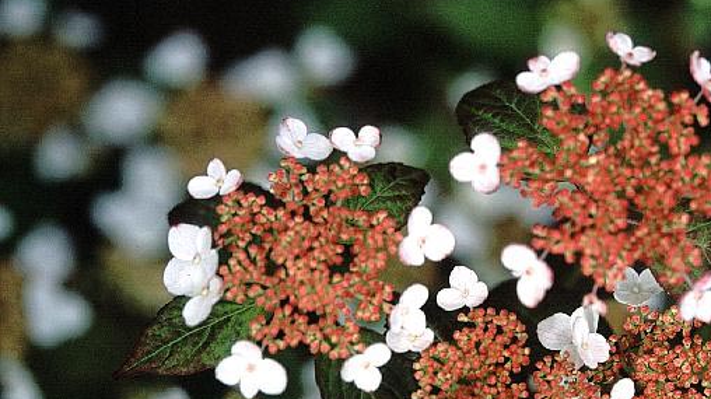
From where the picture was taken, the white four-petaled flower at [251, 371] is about 365 millimetres away.
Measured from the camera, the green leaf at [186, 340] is 372 millimetres away.
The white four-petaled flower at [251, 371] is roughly 18 millimetres across.
